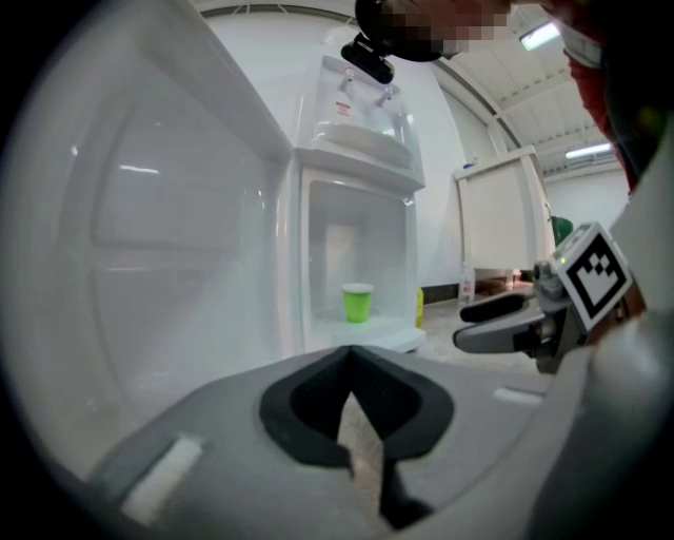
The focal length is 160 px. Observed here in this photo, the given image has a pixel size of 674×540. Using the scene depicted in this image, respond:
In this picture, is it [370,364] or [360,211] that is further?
[360,211]

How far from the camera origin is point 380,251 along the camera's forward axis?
42.5cm

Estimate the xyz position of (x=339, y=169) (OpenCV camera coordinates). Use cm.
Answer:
(-0.7, -17.6, 25.7)

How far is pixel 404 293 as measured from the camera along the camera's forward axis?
342 millimetres

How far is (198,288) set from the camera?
0.106 meters

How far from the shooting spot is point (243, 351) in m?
0.150

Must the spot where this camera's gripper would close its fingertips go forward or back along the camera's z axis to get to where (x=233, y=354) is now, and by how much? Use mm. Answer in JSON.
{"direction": "forward", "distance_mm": 25}

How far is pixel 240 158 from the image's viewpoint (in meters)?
0.138

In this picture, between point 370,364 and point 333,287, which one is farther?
point 333,287

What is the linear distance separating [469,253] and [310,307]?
927 millimetres

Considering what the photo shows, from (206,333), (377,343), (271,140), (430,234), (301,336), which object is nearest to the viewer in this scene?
(206,333)

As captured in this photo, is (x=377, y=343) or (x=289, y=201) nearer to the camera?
(x=289, y=201)

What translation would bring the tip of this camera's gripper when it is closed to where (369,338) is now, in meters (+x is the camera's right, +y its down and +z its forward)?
(0.043, 0.087, 0.192)

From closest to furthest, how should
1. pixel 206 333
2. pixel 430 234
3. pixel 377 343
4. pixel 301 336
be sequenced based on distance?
pixel 206 333, pixel 301 336, pixel 377 343, pixel 430 234

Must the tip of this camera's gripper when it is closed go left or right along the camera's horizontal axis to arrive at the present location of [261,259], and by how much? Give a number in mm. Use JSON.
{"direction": "left", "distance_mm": 108}

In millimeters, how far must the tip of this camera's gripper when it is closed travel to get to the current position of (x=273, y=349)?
141

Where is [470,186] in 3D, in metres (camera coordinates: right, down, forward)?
(0.753, -0.488, 0.736)

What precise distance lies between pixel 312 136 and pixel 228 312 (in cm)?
26.8

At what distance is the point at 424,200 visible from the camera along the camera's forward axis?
69.2cm

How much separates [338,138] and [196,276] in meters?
0.268

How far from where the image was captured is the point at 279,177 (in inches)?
7.61

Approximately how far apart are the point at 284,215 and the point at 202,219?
0.345 feet

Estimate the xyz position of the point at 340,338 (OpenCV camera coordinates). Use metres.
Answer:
(-0.005, 0.129, 0.279)

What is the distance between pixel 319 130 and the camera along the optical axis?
0.675 ft

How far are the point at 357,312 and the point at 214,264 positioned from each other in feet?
0.881

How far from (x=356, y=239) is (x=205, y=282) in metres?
0.385

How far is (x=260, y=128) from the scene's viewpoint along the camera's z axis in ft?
0.436
